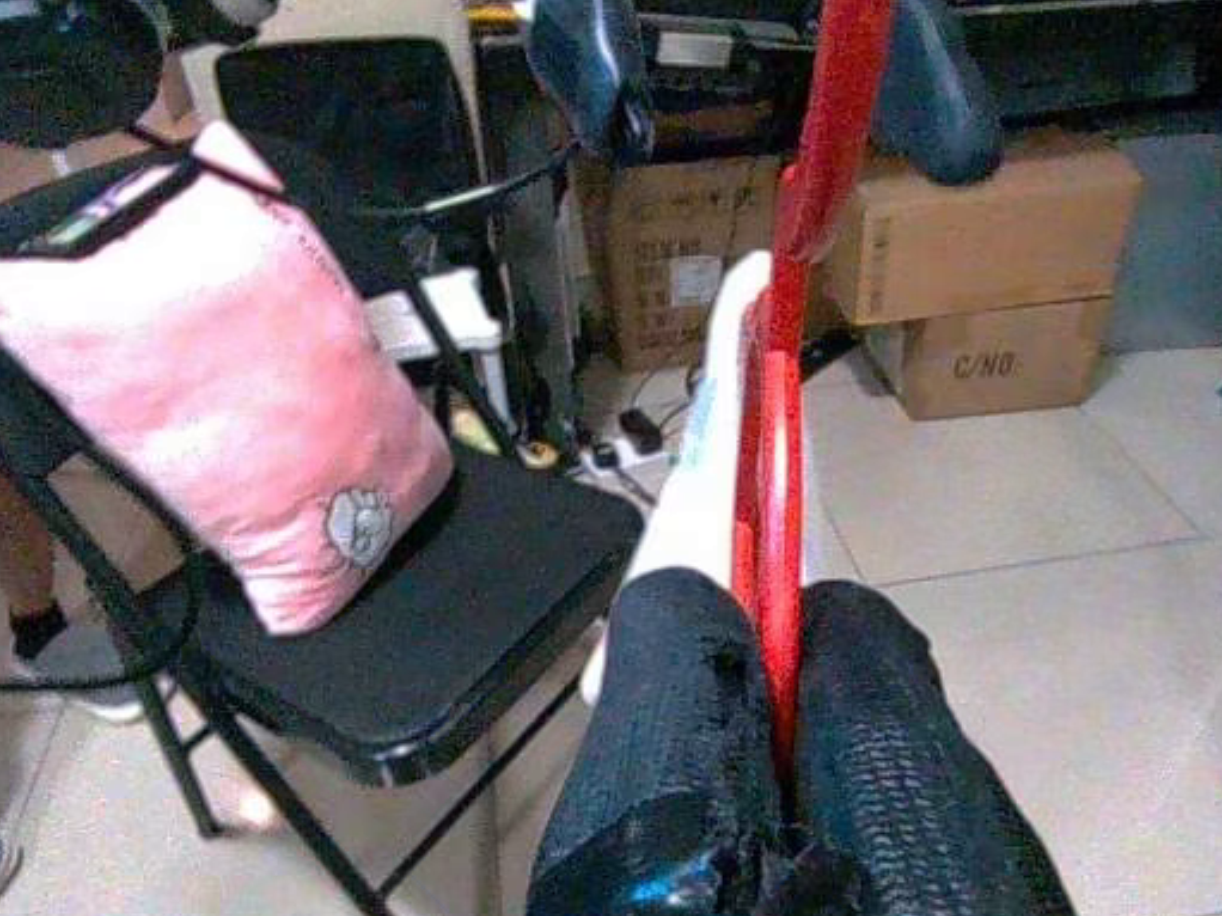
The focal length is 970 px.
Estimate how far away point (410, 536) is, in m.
0.903
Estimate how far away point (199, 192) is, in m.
0.770
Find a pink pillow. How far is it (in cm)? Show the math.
Pixel: (209, 345)
Opposite edges: (128, 464), (340, 268)
Size in pixels = sqrt((340 - 128)^2 + (464 - 268)^2) = 289 px
True size: about 23.6 cm
Distance = focal length * true size / size in pixels = 970 * 23.6 / 289 = 79.2 cm
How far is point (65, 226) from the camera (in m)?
0.728
